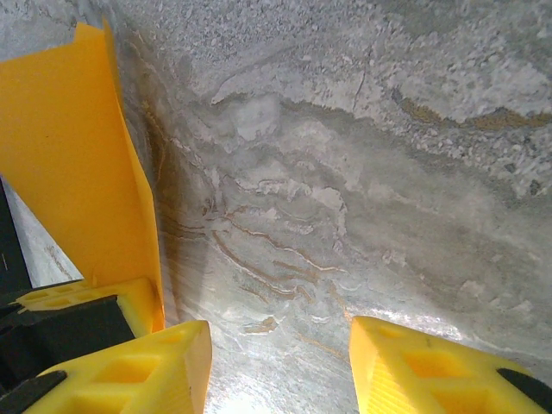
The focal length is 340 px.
Prompt: Where along the depth axis is the plane at 69,172, counting from the camera?
A. 11.7 cm B. 17.1 cm
Response: B. 17.1 cm

Prompt: which is nearer, the spot at 440,170 or the spot at 289,320
A. the spot at 440,170 B. the spot at 289,320
Response: A. the spot at 440,170

Prompt: Out of the spot at 354,68 and the spot at 198,42, which one is the farther away?
A. the spot at 354,68 B. the spot at 198,42
Response: B. the spot at 198,42

